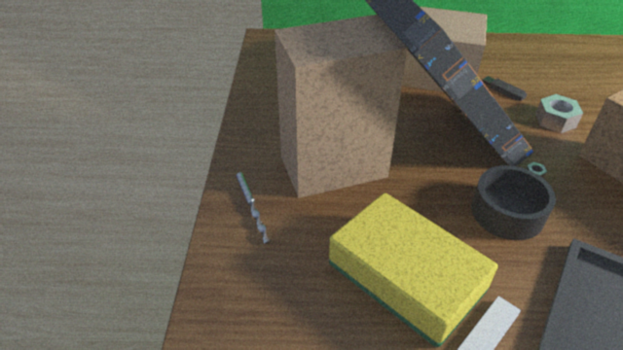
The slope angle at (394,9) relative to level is 41 degrees.
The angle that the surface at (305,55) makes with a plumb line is 90 degrees.
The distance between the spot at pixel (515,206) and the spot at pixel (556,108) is 17.3 cm.
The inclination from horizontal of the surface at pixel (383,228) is 0 degrees.
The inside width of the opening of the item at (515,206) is 5.5 cm.
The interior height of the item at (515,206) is 2.2 cm.
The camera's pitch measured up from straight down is 46 degrees.
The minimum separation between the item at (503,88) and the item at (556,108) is 2.5 cm.
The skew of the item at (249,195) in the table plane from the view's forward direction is 22 degrees.
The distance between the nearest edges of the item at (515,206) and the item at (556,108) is 11.3 cm.
